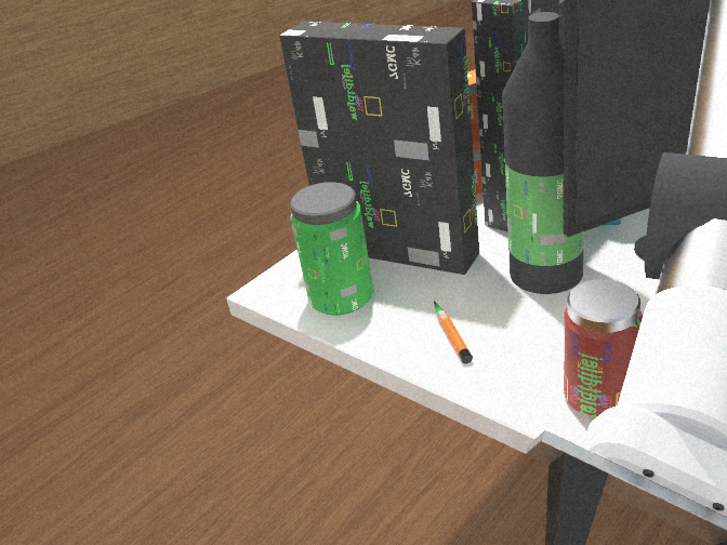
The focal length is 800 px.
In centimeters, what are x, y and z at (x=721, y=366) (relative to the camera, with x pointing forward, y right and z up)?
(36.5, 16.7, -4.4)

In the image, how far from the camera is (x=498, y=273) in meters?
0.974

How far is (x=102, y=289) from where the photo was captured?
2.624 meters

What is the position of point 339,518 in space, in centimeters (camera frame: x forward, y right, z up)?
(172.8, -5.2, -53.0)

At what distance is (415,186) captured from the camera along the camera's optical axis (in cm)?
93.9

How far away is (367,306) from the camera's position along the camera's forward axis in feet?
3.132

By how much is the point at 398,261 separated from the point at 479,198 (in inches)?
7.39

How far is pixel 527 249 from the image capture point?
0.901m

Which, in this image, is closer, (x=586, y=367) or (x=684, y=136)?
(x=586, y=367)

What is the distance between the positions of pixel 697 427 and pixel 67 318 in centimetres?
240.3

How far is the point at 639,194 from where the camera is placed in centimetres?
81.8

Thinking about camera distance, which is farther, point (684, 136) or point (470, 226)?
point (470, 226)

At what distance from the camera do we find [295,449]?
1.915 meters

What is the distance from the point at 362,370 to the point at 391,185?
0.742 feet

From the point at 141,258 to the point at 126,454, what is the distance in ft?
3.036

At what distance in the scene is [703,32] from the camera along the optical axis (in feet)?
2.450

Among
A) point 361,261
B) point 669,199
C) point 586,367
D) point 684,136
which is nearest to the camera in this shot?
point 669,199
